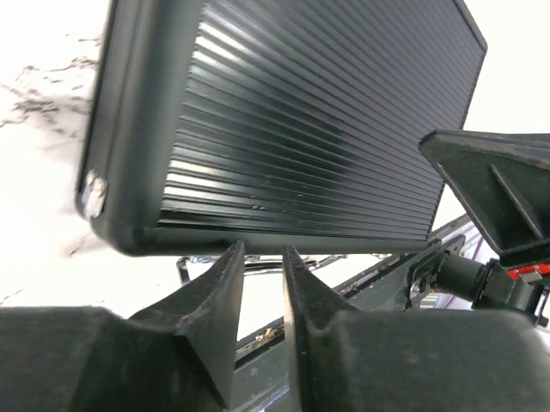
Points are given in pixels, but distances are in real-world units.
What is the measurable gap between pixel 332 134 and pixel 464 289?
1.400 feet

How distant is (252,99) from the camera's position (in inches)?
5.65

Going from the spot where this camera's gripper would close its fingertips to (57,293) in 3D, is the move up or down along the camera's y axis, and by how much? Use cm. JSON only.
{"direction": "down", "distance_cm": 2.4}

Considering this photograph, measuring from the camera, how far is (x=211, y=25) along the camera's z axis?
12.4cm

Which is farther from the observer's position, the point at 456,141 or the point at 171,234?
the point at 456,141

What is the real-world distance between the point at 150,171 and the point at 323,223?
10.9cm

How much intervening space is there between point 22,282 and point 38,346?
6.30 inches

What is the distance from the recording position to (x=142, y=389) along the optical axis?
0.138ft

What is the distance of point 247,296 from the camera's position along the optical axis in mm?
265

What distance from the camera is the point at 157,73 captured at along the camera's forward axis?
4.56 inches

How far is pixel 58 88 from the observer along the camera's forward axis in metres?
0.146

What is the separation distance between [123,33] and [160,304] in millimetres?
106

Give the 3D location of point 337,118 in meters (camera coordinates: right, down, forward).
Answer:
(0.033, -0.050, 0.186)

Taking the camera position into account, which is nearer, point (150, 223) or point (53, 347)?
point (53, 347)

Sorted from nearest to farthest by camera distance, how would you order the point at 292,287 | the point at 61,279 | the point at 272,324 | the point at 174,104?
the point at 292,287 → the point at 174,104 → the point at 61,279 → the point at 272,324

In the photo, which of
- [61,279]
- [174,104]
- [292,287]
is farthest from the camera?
[61,279]

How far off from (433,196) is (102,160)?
0.271m

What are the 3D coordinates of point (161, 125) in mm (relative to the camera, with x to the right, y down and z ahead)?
(-41, -30, 119)

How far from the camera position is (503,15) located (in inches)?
18.36

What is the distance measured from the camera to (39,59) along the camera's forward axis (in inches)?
5.50

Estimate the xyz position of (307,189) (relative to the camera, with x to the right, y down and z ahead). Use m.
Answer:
(0.016, -0.011, 0.182)

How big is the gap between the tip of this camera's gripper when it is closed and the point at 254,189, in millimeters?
30

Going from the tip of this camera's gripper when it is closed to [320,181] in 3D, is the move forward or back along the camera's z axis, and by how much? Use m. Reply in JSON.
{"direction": "forward", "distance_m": 0.039}

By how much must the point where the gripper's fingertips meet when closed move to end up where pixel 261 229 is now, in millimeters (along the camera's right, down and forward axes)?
(-1, -9, 17)

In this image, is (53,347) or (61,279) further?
(61,279)

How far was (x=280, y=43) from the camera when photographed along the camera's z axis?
0.147 metres

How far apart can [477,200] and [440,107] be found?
107mm
